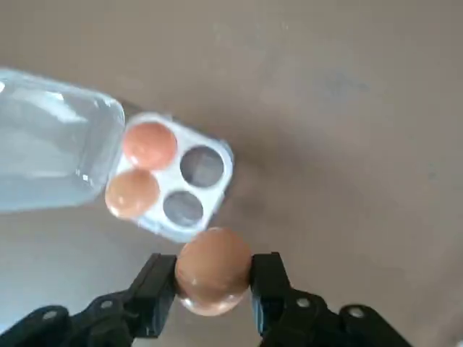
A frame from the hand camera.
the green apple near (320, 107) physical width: can't see any green apple
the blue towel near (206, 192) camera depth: not in this picture
